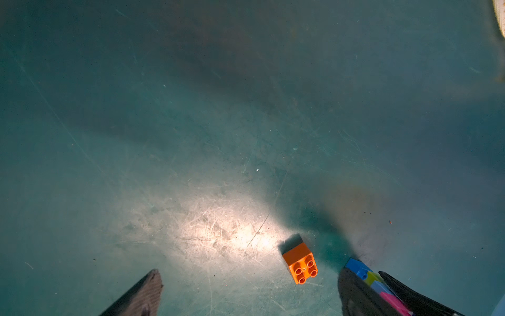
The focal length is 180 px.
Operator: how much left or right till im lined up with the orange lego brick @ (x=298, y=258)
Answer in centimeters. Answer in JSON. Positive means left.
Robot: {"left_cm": -5.7}
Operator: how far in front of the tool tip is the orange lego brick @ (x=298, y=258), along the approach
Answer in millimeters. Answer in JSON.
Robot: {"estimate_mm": 77}
